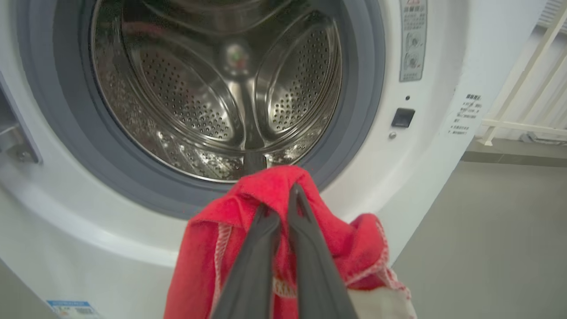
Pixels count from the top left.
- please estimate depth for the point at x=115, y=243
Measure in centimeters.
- 27.1 centimeters
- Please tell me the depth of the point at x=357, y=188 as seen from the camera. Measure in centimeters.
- 29.1 centimeters
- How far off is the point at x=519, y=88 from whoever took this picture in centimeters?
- 111.7 centimeters
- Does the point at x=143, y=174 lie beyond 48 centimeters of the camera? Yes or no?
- no
